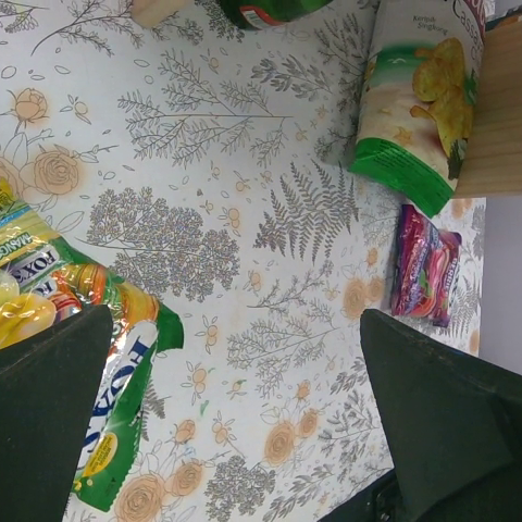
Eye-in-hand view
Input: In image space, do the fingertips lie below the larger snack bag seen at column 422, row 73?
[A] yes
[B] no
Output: [A] yes
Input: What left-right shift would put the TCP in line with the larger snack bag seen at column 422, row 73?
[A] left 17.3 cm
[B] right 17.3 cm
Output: [B] right 17.3 cm
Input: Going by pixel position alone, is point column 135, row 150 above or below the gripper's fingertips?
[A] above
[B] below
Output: [A] above
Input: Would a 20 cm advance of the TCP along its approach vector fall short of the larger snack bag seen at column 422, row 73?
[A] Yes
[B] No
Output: [A] Yes
